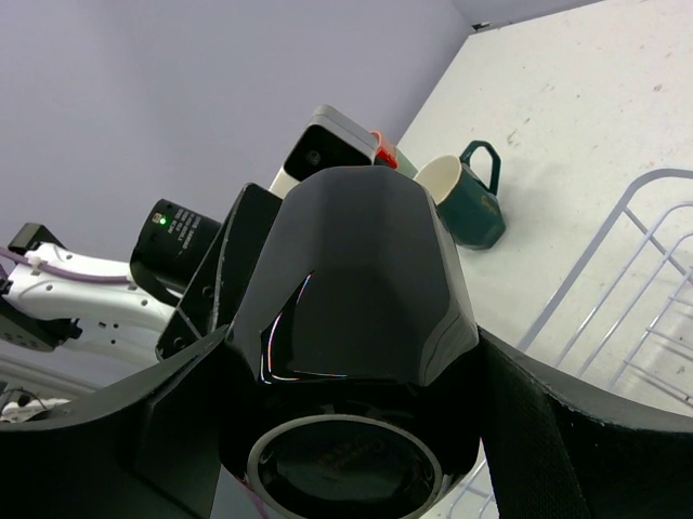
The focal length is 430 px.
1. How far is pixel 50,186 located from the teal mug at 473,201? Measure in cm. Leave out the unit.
66.7
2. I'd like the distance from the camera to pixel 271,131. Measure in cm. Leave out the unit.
80.0
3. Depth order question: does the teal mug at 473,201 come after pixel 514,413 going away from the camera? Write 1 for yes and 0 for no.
1
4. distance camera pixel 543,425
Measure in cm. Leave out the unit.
8.0
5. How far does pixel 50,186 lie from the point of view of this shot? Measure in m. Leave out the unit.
0.687
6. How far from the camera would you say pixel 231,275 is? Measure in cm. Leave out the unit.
22.5
